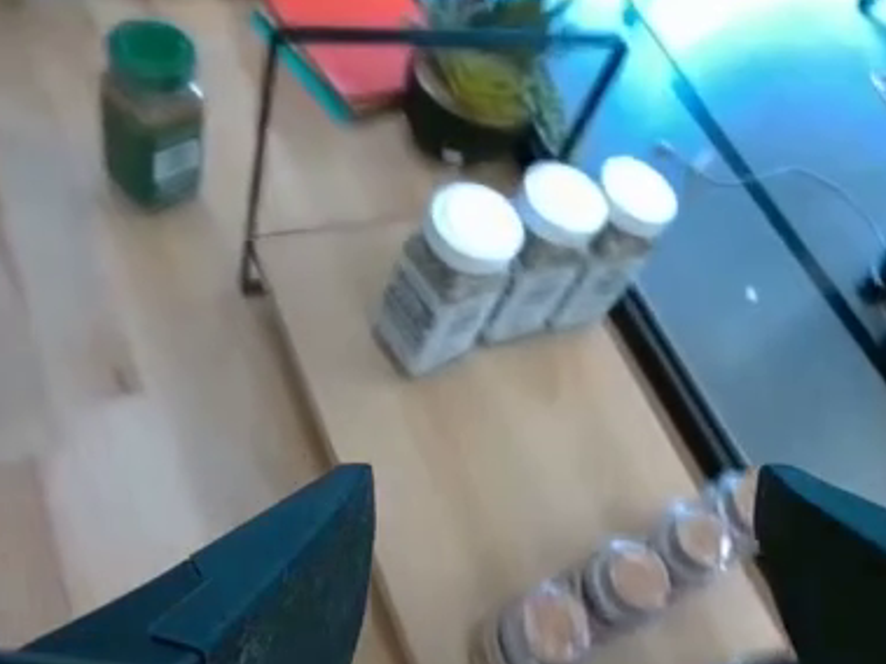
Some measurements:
1. Counting pixel columns from the left edge, does the white-capped spice jar at x=637, y=188 sit in a lower-numbered column than the green-lidded jar at x=148, y=90?
no
2. Was the camera aimed too far left to have the green-lidded jar at x=148, y=90 centred?
no
